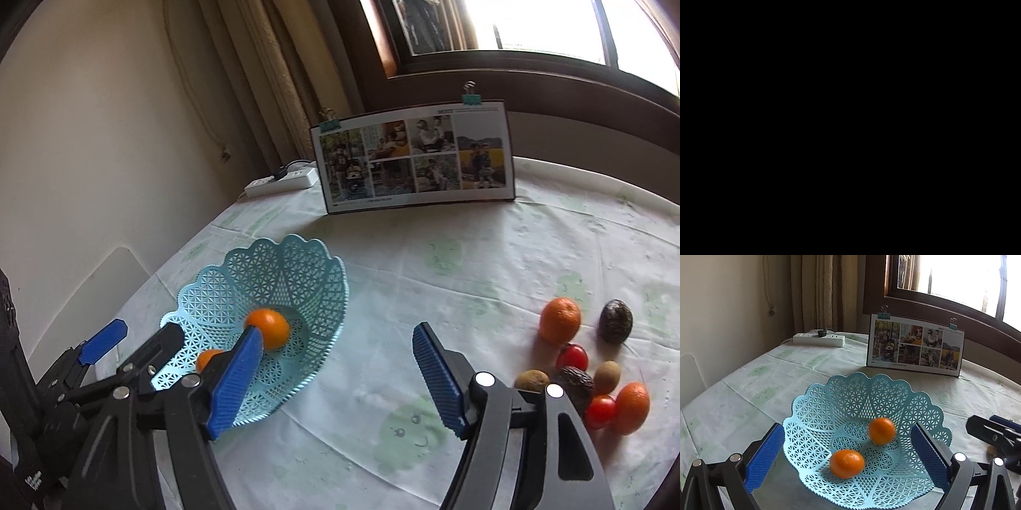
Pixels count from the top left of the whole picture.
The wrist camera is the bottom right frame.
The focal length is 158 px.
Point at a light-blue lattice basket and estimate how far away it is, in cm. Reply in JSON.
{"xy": [865, 397], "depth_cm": 27.1}
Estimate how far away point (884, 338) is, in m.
0.388
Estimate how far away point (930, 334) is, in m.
0.370
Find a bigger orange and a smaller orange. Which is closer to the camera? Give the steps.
Bigger orange: at (881, 430), depth ≈ 20.0 cm
Smaller orange: at (846, 463), depth ≈ 15.6 cm
Depths: 15.6 < 20.0
Closer to the camera: smaller orange
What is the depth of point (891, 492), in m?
0.135
